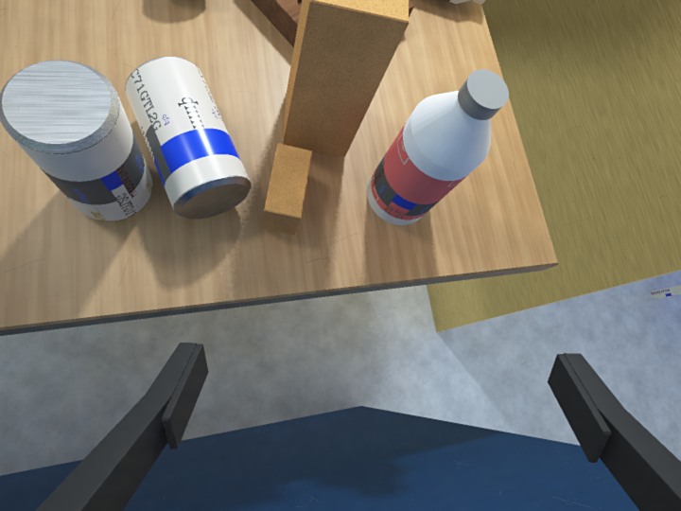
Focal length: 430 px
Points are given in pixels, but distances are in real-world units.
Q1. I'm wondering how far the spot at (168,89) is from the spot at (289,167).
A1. 112 mm

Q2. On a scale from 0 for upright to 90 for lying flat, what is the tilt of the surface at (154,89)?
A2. 68 degrees

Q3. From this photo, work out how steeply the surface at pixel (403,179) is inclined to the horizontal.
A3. 90 degrees

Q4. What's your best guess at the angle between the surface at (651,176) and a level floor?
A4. 90 degrees

